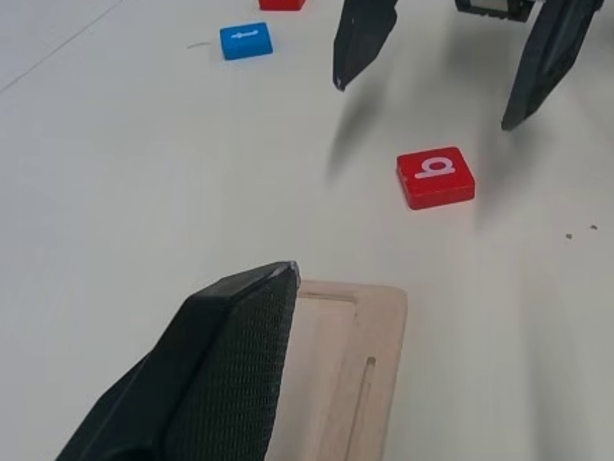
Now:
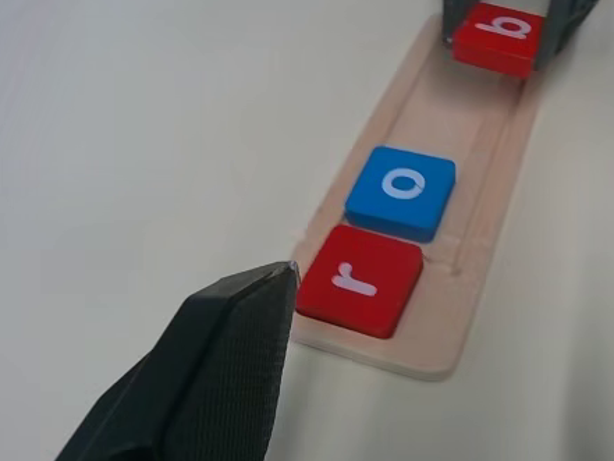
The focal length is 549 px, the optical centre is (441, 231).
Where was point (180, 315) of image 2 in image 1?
on the gripper
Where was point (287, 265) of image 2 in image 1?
on the gripper
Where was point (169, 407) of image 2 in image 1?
on the gripper
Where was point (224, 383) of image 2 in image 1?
on the gripper
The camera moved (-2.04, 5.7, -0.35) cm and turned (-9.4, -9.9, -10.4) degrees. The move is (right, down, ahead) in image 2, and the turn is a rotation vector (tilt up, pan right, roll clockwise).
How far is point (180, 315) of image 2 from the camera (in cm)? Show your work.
Same point in image 1: it moves with the camera, so can't triangulate
Estimated depth ≈ 7.3 cm
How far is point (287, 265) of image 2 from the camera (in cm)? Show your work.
Same point in image 1: it moves with the camera, so can't triangulate
Estimated depth ≈ 9.8 cm
